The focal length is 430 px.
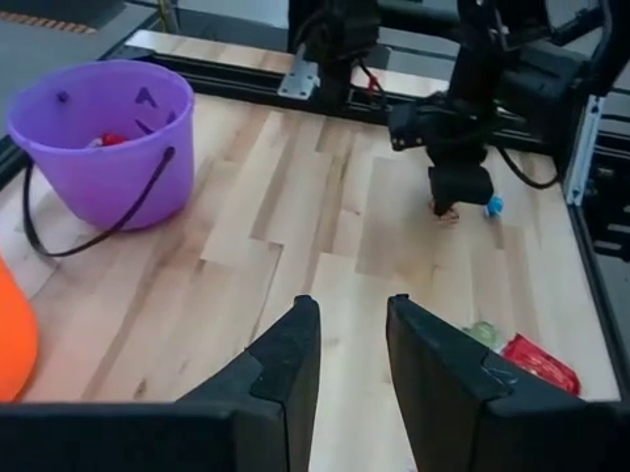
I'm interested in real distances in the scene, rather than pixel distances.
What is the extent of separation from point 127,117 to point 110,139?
2.05 inches

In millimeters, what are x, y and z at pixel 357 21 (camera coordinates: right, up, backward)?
(58, 292, -577)

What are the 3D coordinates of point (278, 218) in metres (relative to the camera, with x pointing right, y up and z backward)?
(-0.045, 0.022, -0.530)

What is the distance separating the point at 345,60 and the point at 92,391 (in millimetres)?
538

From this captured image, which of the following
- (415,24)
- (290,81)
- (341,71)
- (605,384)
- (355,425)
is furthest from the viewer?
(415,24)

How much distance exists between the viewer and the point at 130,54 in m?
0.732

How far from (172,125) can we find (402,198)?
305 millimetres

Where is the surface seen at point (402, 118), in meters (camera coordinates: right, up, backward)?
(0.103, 0.138, -0.500)

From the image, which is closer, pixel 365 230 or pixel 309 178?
pixel 365 230

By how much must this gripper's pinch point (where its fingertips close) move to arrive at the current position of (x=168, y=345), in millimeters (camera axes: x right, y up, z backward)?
(-151, -85, -298)

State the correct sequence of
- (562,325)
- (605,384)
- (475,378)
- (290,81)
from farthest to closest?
(290,81)
(562,325)
(605,384)
(475,378)

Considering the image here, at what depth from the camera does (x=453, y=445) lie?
67 mm

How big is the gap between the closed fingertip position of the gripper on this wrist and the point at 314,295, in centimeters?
35.1

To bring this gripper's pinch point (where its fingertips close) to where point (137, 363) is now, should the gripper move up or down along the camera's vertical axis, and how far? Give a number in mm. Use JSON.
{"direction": "down", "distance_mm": 99}

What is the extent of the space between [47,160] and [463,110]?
1.375 ft

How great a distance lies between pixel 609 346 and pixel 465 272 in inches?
6.43

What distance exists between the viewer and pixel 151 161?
1.370 ft

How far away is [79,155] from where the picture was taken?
0.381 m

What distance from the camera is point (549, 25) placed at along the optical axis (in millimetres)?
415

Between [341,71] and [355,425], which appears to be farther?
[341,71]

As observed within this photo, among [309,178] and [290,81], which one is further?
[290,81]

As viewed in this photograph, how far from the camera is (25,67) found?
225.8 centimetres

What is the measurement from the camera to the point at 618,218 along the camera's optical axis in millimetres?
706

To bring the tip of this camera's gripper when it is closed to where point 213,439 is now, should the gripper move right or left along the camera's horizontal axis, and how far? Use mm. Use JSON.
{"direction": "left", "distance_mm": 19}

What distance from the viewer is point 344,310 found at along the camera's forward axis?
449 millimetres

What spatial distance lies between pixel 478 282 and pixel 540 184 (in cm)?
22.1

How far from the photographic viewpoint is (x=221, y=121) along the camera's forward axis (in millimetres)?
656
